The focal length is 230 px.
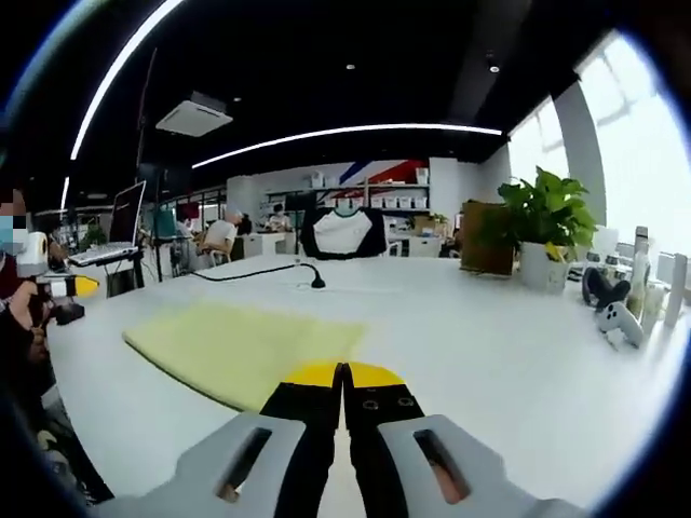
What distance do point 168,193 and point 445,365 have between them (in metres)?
2.29

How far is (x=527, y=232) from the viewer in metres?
0.51

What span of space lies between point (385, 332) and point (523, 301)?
1.171ft

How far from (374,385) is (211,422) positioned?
0.17 meters

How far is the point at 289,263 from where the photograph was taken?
3.145ft

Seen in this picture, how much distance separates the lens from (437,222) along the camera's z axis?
2902 mm

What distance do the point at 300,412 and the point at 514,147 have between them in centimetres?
458.4

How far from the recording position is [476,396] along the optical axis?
0.558 ft

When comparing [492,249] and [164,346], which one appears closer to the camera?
[164,346]

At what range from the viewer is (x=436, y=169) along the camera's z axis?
4762mm

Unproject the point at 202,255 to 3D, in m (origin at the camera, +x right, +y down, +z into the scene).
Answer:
(-1.476, -0.025, 2.063)

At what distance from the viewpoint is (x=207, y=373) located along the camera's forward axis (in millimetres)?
207

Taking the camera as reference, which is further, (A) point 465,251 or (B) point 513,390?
(A) point 465,251

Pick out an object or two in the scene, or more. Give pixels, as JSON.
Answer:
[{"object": "potted green plant", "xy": [545, 221]}]

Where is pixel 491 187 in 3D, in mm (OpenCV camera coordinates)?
(3250, -1543, 4044)

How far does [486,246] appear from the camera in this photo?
0.71 metres

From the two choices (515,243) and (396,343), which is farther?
(515,243)

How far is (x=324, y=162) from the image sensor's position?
18.315ft
